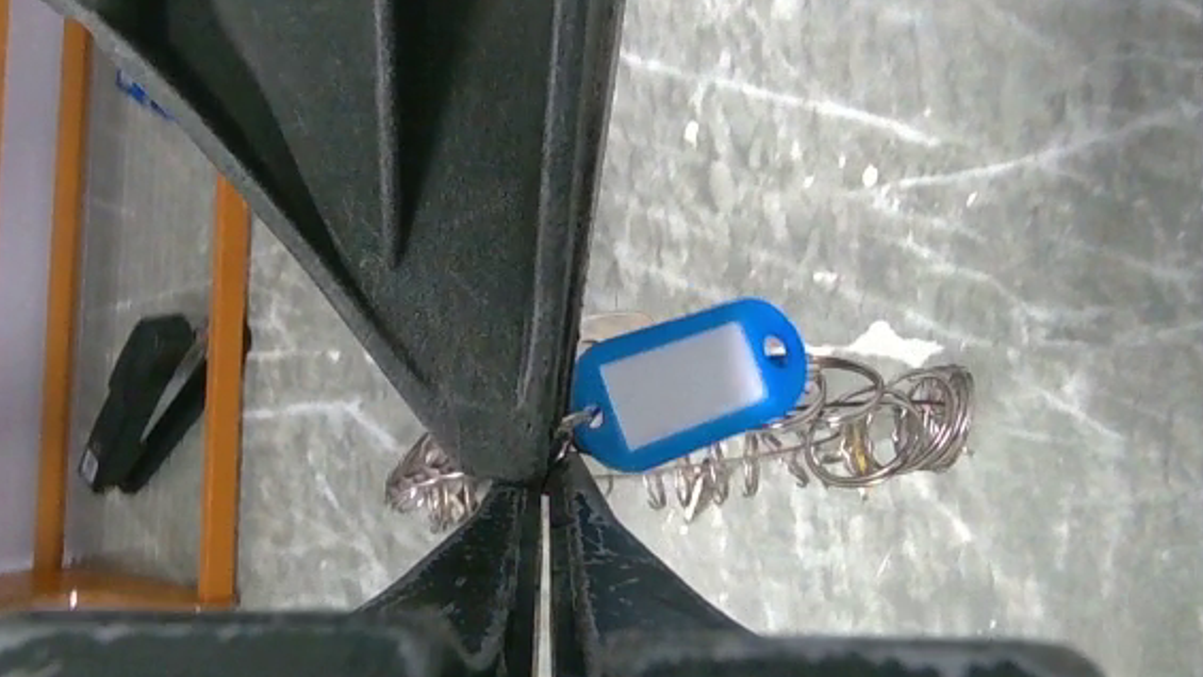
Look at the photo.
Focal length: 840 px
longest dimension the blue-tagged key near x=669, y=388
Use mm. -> 40
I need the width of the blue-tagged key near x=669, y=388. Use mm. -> 22
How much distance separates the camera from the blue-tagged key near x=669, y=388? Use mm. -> 138
